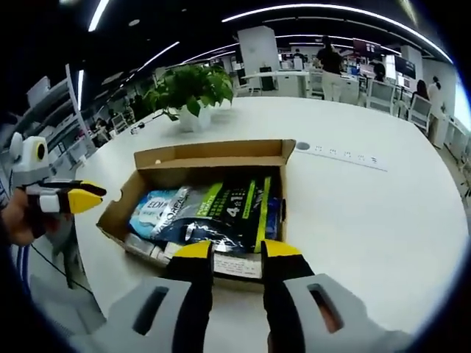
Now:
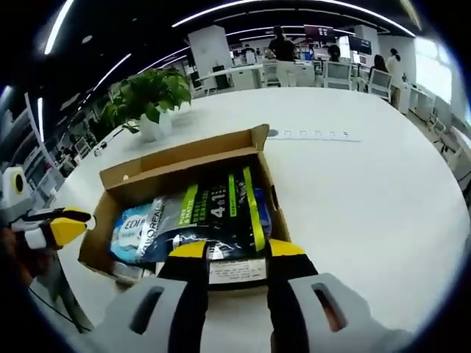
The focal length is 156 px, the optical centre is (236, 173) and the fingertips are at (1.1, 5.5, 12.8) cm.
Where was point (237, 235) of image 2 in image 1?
[243, 235]
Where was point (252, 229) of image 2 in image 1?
[257, 234]
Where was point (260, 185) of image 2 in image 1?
[277, 196]
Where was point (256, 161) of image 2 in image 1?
[277, 173]
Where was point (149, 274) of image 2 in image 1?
[158, 251]
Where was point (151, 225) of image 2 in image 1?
[172, 209]
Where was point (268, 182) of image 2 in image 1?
[282, 196]
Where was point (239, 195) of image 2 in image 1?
[255, 201]
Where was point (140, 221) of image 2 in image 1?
[163, 204]
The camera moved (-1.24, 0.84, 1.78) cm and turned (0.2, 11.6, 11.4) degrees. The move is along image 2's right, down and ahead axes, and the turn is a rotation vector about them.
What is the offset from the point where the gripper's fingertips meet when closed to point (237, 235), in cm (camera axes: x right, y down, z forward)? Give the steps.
Match in image 1: (243, 235)
Lens distortion: too large to triangulate
Depth ≈ 13.5 cm
Right of the camera ≈ 0.1 cm
Down from the camera ≈ 5.7 cm
From the fingertips = (right, down, depth) − fingertips = (0.1, 5.7, 13.5) − (1.1, 5.5, 12.8) = (-1.0, 0.2, 0.7) cm
Would closing now pinch that exact spot? maybe
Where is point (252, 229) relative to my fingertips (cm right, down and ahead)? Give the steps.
Match in image 1: (257, 234)
Lens distortion: small
Corrected for the turn = (257, 234) rotated by (-0.2, -11.6, -11.4) degrees = (237, 232)
Shift in x = 237 − 252 = -15 px
Pixels from centre = 237 − 236 = 1 px
Depth = (focal length × move right − pixels from centre × move ahead) ÷ shift = (156 × (-1.24) − 1 × 1.78) ÷ (-15) = (-193.44 − 1.78) ÷ (-15) = -195.22 ÷ (-15) = 13.0 cm
Right of the camera ≈ 1.5 cm
Down from the camera ≈ 4.9 cm
From the fingertips = (right, down, depth) − fingertips = (1.5, 4.9, 13.0) − (1.1, 5.5, 12.8) = (0.4, -0.6, 0.2) cm
Would closing now pinch that exact spot? yes
